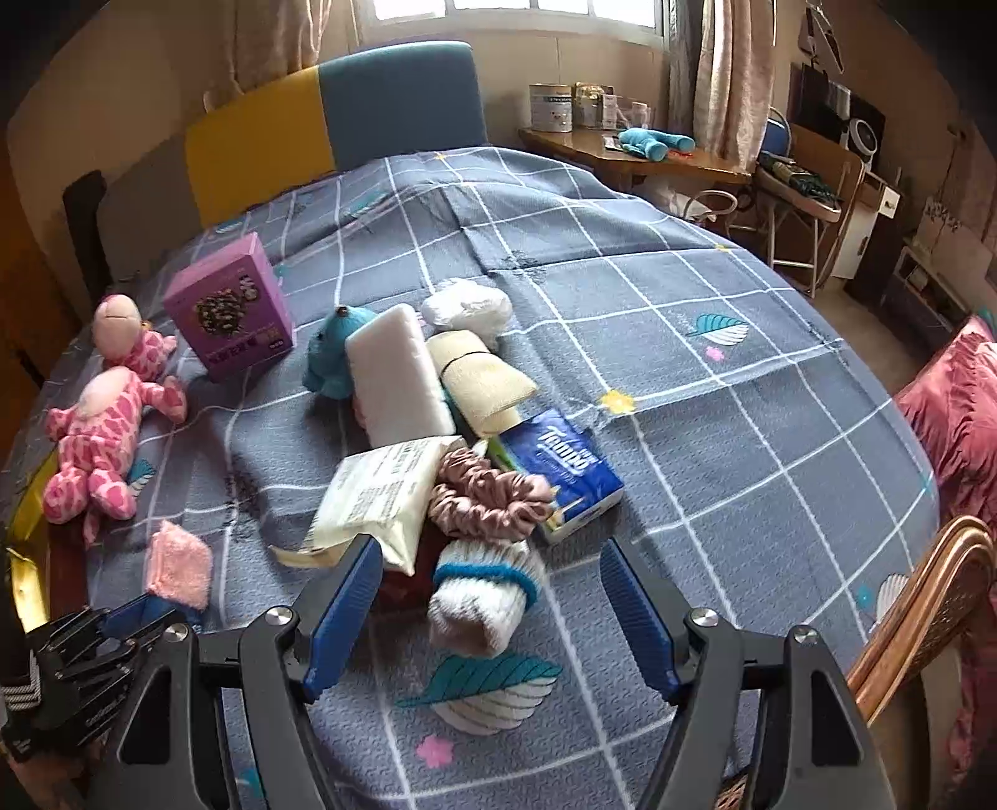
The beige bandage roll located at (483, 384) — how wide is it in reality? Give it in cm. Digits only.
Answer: 4.4
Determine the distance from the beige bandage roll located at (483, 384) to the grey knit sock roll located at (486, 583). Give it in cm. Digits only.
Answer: 13.1
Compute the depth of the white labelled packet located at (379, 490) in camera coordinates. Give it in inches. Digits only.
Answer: 7.4
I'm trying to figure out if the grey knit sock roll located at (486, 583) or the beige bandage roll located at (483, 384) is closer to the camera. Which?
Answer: grey knit sock roll
